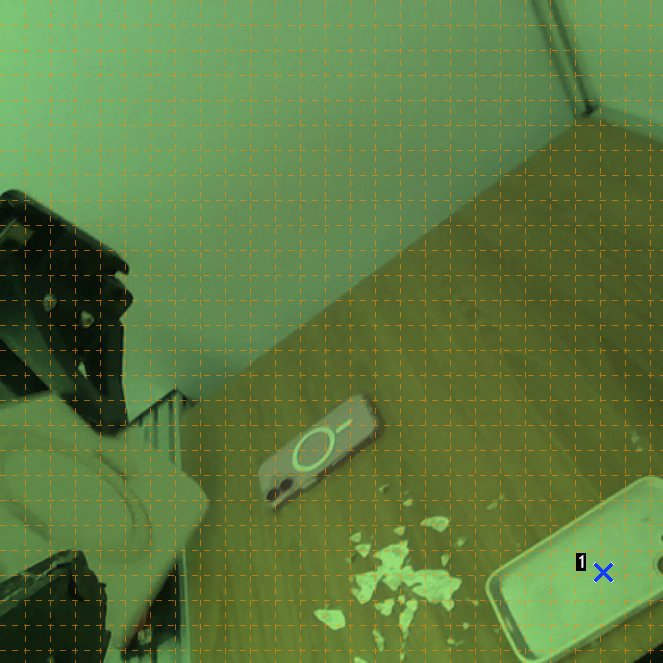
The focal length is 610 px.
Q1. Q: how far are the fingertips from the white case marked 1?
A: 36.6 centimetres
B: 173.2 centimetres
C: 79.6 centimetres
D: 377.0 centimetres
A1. A

